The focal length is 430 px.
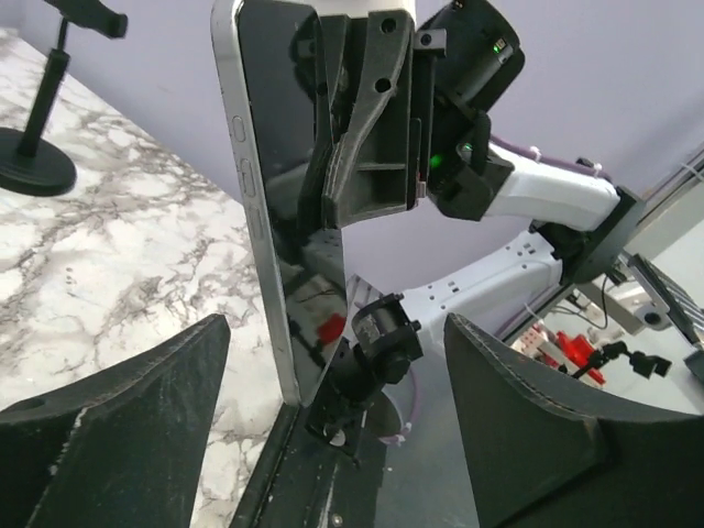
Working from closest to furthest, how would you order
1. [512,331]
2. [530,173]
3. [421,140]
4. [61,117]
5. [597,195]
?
[421,140], [530,173], [597,195], [61,117], [512,331]

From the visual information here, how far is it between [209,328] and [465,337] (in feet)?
0.247

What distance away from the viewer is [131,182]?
633 millimetres

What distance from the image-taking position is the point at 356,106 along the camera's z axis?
201 mm

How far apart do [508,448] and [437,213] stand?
726 mm

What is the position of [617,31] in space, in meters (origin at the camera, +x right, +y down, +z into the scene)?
(0.385, -0.350, 0.627)

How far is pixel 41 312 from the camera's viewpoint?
398 mm

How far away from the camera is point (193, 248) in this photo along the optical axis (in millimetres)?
613

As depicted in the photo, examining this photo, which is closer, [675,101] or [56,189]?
[56,189]

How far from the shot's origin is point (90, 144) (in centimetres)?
63.6

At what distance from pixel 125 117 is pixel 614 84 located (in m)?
0.833

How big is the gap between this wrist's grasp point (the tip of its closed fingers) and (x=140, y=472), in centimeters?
7.6

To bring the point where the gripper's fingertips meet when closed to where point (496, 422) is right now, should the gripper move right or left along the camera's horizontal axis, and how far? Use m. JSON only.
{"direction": "right", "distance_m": 0.038}

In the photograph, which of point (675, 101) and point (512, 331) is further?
point (512, 331)

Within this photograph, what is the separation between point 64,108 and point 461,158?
64.9 cm

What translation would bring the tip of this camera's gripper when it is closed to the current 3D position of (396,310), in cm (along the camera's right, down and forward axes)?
(5.6, 3.1, 36.9)

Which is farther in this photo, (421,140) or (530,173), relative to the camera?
(530,173)

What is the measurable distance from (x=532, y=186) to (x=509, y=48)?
0.145 metres

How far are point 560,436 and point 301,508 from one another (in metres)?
0.418

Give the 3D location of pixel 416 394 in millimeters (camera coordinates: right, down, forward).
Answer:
(98, 202, 698)

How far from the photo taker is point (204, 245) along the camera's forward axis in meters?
0.633

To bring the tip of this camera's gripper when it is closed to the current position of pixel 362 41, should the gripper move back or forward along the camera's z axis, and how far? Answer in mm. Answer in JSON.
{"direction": "forward", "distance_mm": 72}

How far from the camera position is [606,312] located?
0.821 m

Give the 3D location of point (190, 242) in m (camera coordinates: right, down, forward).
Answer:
(-0.237, -0.039, 0.618)

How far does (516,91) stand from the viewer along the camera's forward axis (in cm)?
67.7

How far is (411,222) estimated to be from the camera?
0.805 m

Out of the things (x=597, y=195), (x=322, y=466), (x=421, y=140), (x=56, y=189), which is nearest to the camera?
(x=421, y=140)
